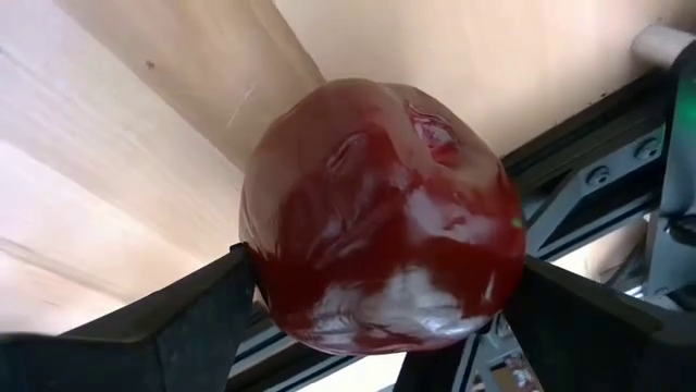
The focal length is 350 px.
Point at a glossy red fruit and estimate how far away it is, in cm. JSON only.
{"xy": [381, 218], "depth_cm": 7.6}
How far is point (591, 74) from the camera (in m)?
0.144
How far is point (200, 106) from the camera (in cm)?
11.4
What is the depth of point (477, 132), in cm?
15.0
